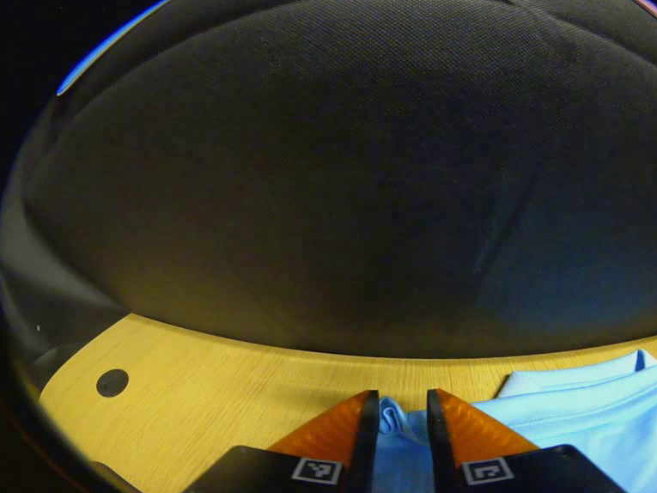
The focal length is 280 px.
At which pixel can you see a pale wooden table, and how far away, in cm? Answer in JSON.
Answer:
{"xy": [216, 389], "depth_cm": 18.0}

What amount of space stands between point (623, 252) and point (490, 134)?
4.41 inches

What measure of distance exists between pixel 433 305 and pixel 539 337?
0.09 meters

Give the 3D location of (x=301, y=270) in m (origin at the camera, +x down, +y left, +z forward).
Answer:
(0.015, 0.016, 0.153)

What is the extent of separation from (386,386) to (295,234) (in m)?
0.14

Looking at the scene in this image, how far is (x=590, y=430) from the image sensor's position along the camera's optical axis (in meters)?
0.07

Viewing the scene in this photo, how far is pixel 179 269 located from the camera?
0.614 feet

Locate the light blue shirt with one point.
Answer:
(629,423)

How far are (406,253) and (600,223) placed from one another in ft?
0.34

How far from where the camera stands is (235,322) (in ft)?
0.71

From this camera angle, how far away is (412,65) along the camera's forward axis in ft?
0.26

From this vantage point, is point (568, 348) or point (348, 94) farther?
point (568, 348)

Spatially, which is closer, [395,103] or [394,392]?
[395,103]

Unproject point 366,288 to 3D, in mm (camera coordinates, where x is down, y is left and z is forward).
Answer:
(26, -21, 150)

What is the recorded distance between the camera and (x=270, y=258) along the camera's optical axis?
0.15m

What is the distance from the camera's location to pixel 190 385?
18.5 centimetres

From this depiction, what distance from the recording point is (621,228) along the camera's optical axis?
7.9cm

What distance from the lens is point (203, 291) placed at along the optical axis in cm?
19.7

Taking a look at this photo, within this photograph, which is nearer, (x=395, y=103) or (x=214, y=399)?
(x=395, y=103)
